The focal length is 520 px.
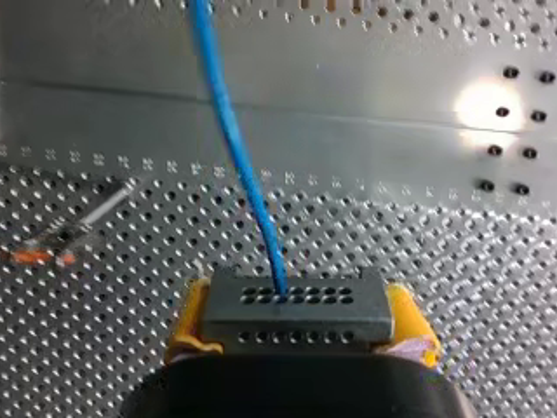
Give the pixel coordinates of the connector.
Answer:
(298, 309)

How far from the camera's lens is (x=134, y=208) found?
454 millimetres

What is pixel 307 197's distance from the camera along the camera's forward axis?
450 mm

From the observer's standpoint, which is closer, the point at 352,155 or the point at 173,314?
the point at 352,155

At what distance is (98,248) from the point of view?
18.30 inches

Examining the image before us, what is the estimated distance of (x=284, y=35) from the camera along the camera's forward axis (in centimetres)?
41.3

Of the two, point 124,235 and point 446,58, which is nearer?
point 446,58

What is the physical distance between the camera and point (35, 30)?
1.366 ft

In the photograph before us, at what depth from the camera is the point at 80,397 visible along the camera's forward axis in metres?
0.507

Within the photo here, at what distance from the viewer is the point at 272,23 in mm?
411

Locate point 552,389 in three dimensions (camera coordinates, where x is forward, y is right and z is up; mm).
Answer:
(495, 263, -173)

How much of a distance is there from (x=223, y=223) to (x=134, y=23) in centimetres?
17.4

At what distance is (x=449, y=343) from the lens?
485mm

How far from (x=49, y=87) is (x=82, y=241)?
0.171m

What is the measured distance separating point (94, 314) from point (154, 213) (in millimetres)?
114

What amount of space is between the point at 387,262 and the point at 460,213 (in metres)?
0.076

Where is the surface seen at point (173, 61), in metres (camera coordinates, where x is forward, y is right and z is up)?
(0.421, -0.083, 0.116)
